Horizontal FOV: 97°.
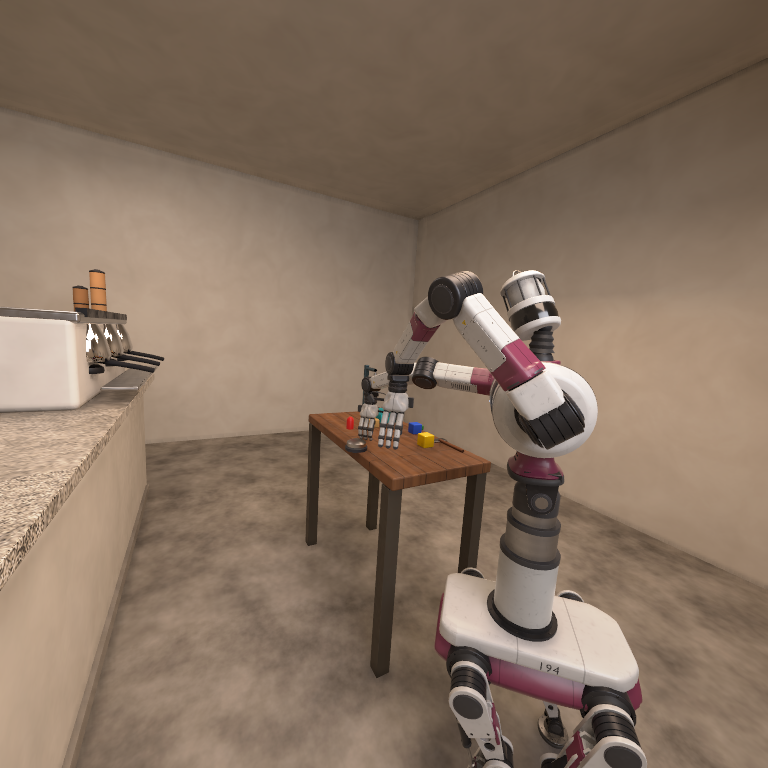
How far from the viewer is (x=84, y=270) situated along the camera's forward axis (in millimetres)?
3339

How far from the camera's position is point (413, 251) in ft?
16.76

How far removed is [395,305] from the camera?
5096 mm

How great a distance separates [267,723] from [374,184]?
4505mm

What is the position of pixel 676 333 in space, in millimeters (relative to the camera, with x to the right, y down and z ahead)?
(2062, -356, 2382)

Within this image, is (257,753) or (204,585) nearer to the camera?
(257,753)

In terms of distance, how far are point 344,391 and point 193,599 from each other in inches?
132.93

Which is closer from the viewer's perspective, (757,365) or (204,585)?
(204,585)

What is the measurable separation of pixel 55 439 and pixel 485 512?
8.683ft

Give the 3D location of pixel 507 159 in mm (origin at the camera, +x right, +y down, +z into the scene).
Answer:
(1190, -2163, 3255)

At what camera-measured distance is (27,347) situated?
1368 millimetres

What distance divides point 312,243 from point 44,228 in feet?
8.47

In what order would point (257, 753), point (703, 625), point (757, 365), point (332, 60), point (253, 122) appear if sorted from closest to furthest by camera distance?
1. point (257, 753)
2. point (703, 625)
3. point (757, 365)
4. point (332, 60)
5. point (253, 122)

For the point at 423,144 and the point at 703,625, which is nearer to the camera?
the point at 703,625

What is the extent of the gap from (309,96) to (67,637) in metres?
3.35

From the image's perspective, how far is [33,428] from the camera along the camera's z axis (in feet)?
4.00

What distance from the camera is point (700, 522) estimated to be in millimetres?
2282

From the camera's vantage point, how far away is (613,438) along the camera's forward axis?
2750mm

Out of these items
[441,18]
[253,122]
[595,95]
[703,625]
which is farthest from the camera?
[253,122]

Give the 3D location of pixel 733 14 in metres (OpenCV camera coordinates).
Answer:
(1.813, -1.917, 1.752)

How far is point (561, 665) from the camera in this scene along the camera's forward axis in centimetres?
87.1

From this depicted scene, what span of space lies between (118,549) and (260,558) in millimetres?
714

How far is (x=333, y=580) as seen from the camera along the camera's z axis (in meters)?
1.88
